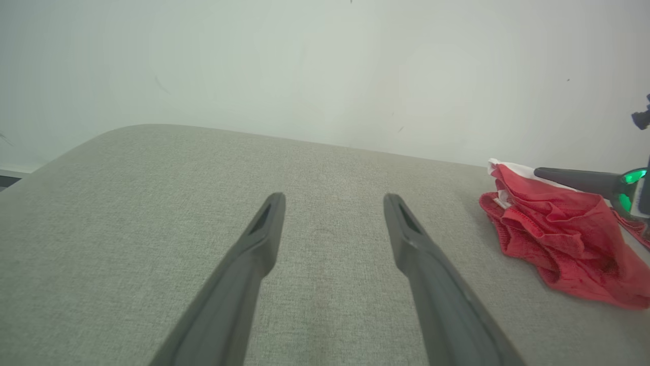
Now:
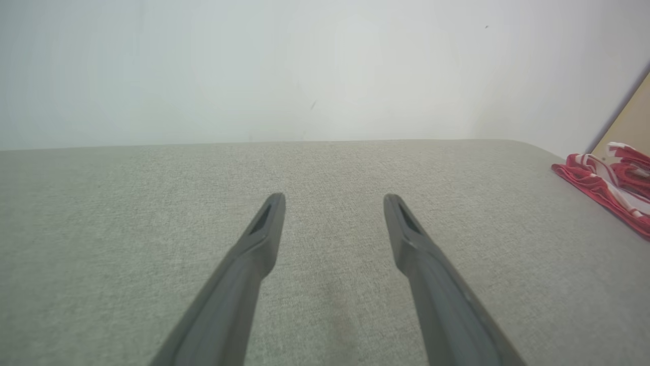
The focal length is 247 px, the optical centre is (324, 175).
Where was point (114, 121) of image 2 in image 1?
[263, 120]
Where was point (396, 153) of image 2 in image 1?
[464, 172]
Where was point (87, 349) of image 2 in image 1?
[303, 218]
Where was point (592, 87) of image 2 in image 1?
out of view
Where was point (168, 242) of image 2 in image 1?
[327, 188]
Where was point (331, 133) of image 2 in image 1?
[411, 151]
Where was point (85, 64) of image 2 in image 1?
[257, 81]
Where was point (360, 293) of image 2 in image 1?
[427, 232]
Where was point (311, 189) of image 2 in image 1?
[400, 180]
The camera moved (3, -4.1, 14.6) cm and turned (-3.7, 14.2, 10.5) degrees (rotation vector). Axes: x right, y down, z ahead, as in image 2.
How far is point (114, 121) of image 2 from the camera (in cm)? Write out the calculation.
Same point in image 1: (263, 120)
Lens distortion: too large to triangulate
Estimated depth ~ 39.3 cm
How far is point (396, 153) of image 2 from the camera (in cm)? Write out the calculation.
Same point in image 1: (464, 172)
Lens distortion: small
With the camera's turn undone = (464, 172) rotated by (3.7, -14.2, -10.5) degrees = (389, 139)
Parallax in y = 139 - 153 = -14 px
Pixels from centre = 139 - 175 = -36 px
Depth = (focal length * move down - pixels from centre * move ahead) / parallax = (247 * (-4.1) - (-36) * 14.6) / (-14) = (-1012.7 - (-525.6)) / (-14) = -487.1 / (-14) = 34.8 cm
